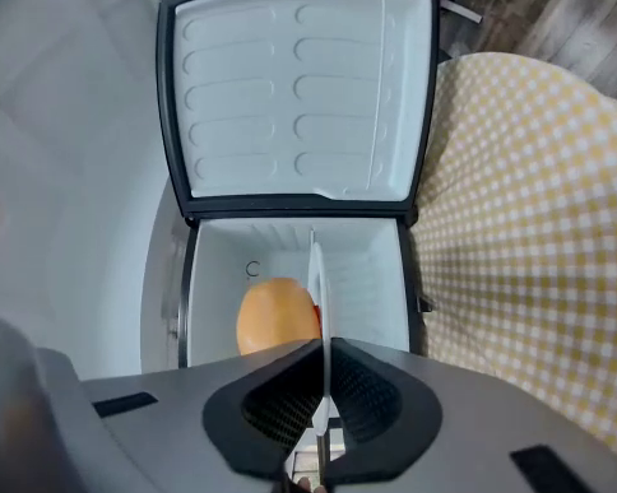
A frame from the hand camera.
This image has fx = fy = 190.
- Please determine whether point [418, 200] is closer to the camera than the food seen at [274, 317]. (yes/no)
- No.
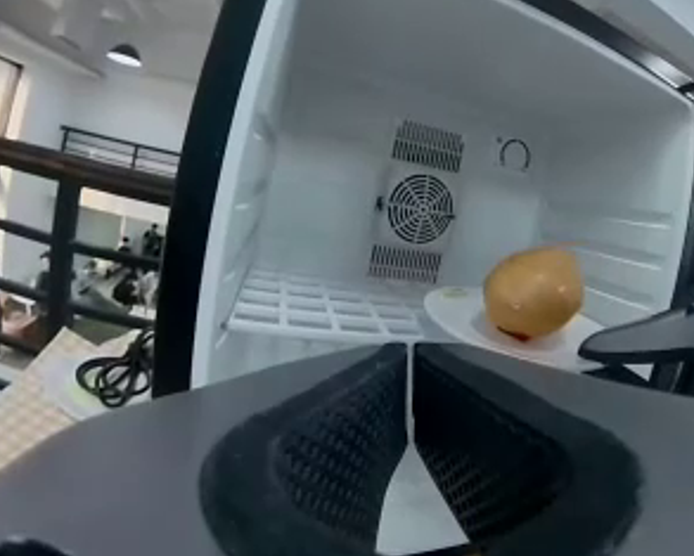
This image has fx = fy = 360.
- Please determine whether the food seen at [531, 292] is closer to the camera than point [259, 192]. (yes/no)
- Yes.
